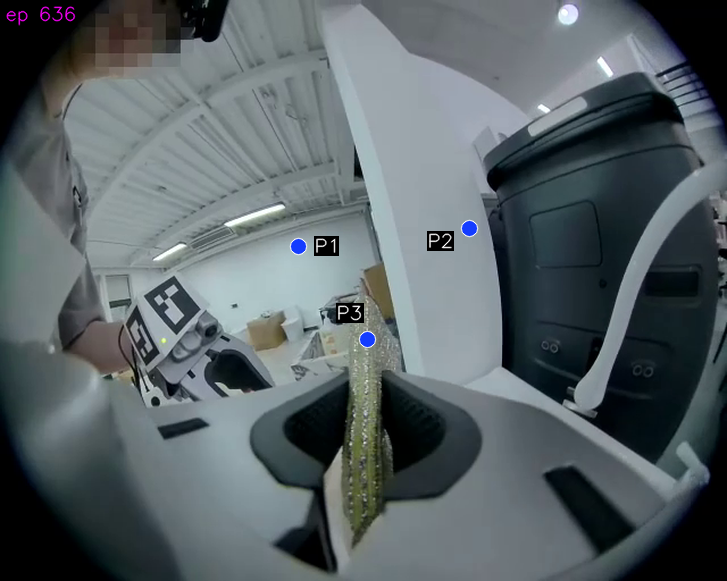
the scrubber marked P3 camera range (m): 0.08
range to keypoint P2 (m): 0.35
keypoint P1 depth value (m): 3.84
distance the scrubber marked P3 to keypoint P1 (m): 4.23
